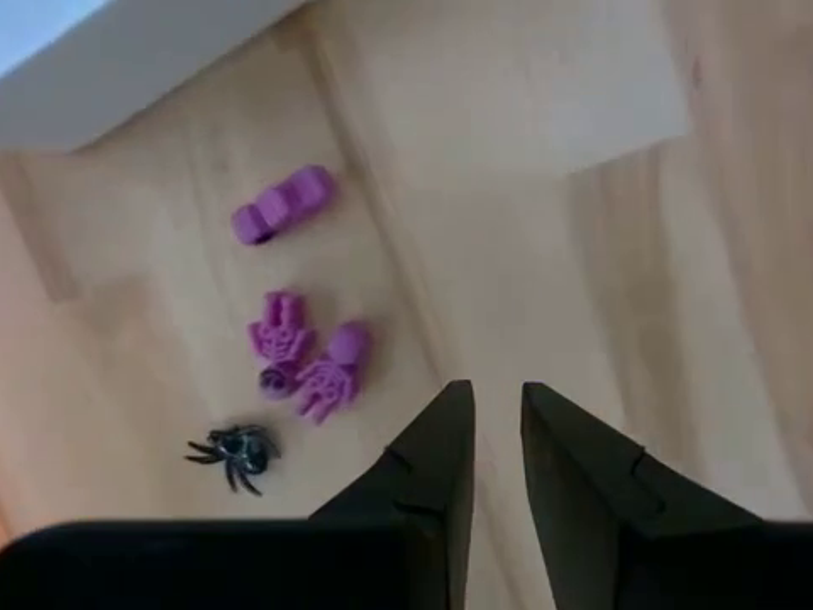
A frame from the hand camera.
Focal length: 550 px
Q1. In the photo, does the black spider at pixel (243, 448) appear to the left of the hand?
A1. yes

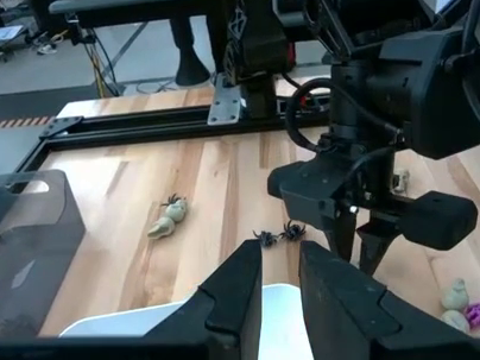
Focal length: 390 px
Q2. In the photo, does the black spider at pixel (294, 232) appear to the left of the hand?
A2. no

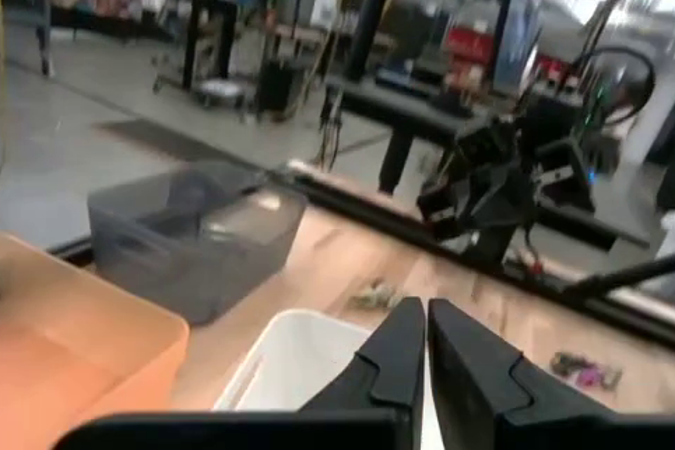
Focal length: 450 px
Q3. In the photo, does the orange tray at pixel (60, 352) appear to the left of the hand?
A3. yes

